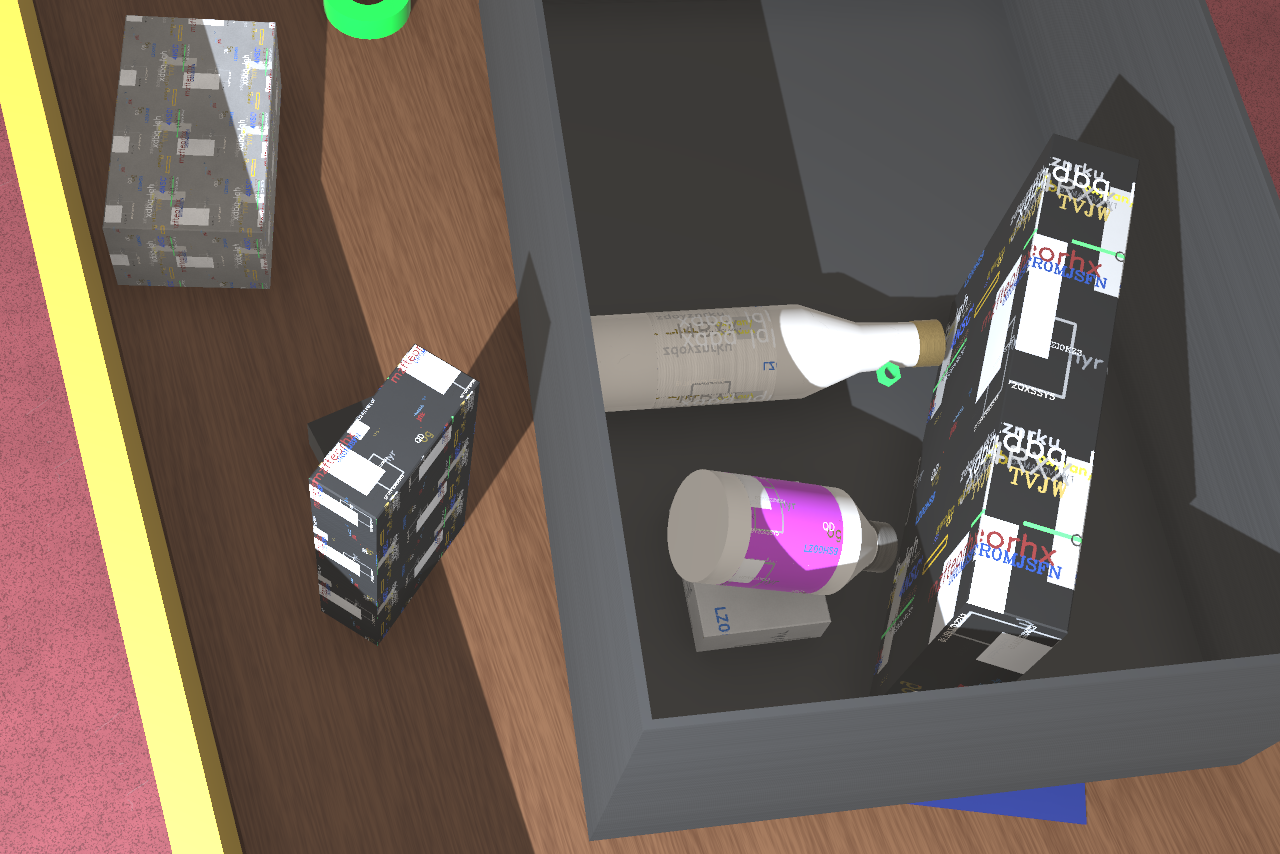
the depth at the box at pixel (194, 154)? Tell me briefly.
Around 1015 mm.
If you measured straight from the box at pixel (194, 154) to the bottle at pixel (773, 534) with a ruler, what would you get? Tell me briefly.
About 429 mm, straight-line.
What's the length of the vector from the surface at (299, 331) to the surface at (632, 505)? Tell me briefly.
Around 239 mm, point to point.
Between the surface at (1103, 432) and the bottle at pixel (773, 534), which is further from where the shot was taken? Tell me briefly.
The surface at (1103, 432) is the farther one.
The surface at (911, 234) or the surface at (606, 741): which one is nearer the camera? Tell me briefly.
The nearer one is the surface at (606, 741).
In three-dimensional space, how far apart are the surface at (1103, 432) and the surface at (606, 741)? Tell me briefly.
That's roughly 438 mm.
